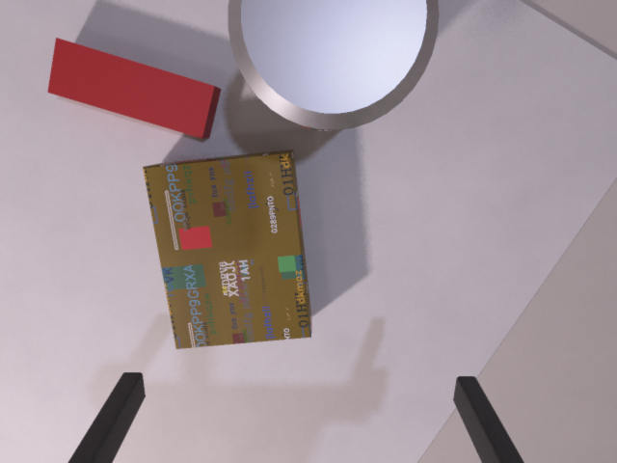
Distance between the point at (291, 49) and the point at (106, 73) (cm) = 15.5
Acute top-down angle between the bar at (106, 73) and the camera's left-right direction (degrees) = 16
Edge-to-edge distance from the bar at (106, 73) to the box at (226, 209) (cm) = 1.1
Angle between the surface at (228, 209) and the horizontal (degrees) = 0
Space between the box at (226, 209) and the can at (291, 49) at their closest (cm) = 1.3
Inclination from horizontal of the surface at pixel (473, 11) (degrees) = 0
